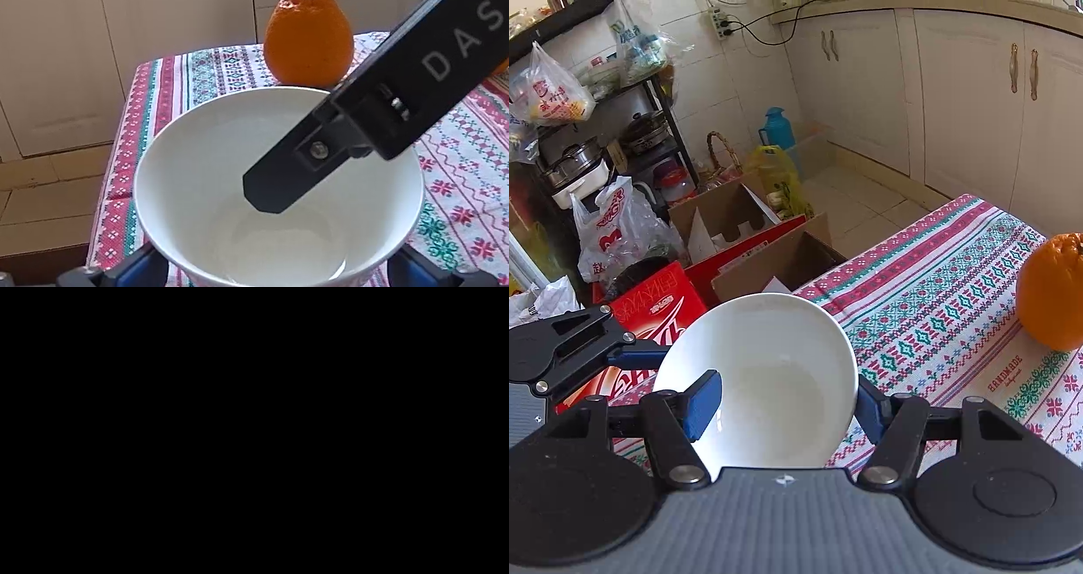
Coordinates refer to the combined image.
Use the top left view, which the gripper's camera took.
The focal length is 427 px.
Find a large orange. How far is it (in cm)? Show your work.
Position in the image: (308, 37)
Edge pixels: (265, 30), (353, 40)
Span in pixels = √((353 − 265)² + (40 − 30)²) = 89 px
Real span ≈ 7.6 cm
Distance = focal length × real span / span in pixels = 427 × 7.6 / 89 = 36.5 cm
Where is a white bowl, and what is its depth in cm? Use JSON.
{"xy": [284, 247], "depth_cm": 18.3}
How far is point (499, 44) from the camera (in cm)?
7.3
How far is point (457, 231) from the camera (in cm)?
23.1
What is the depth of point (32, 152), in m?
1.089
